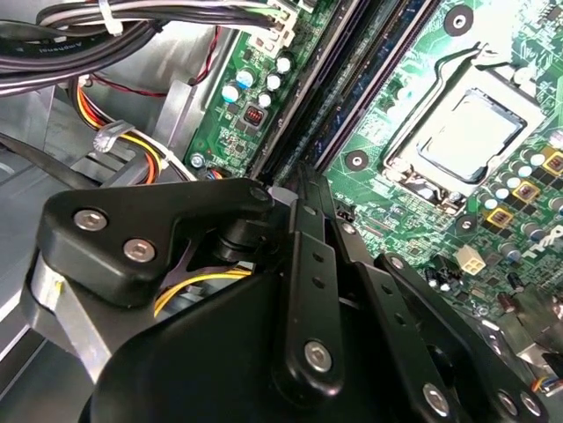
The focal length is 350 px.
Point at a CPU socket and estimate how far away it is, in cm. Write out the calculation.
Position in the image: (476, 115)
Opposite edges: (424, 199), (507, 65)
Size in the image = sqrt((507 - 424)^2 + (199 - 65)^2) = 158 px
Real size ≈ 7.2 cm
Distance = focal length * real size / size in the image = 350 * 7.2 / 158 = 15.9 cm
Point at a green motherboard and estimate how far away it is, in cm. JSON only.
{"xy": [516, 33], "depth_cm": 14.7}
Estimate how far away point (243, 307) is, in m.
0.074
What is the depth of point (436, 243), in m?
0.205
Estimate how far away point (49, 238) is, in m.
0.067
